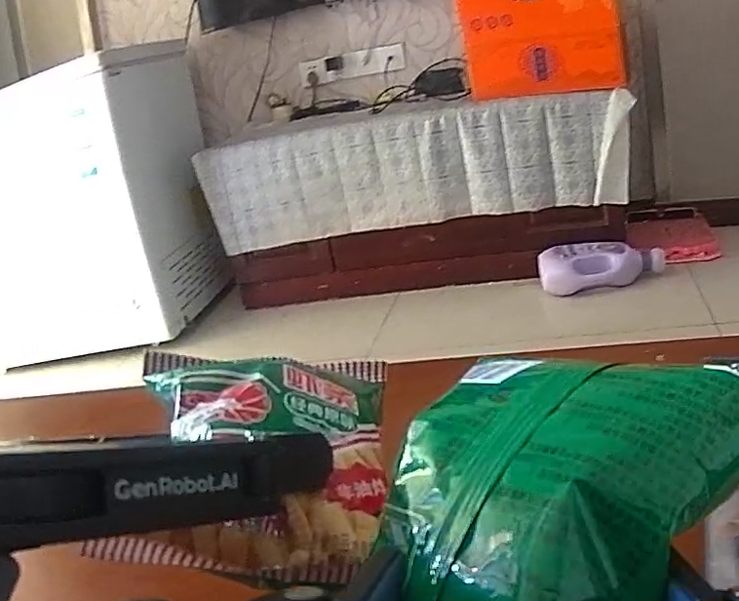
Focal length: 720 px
<question>I want to know how far point x=274, y=4 is from the camera. Report lengths in meters.</question>
<answer>around 2.21 meters</answer>
<question>Less than 1 meter between the lens and point x=447, y=67?</question>
<answer>no</answer>
<question>Is point x=365, y=70 or is point x=90, y=592 the farther one from the camera?</question>
<answer>point x=365, y=70</answer>
<question>Determine whether point x=578, y=145 is located at a distance greater than 1 meter from the camera.</question>
<answer>yes</answer>
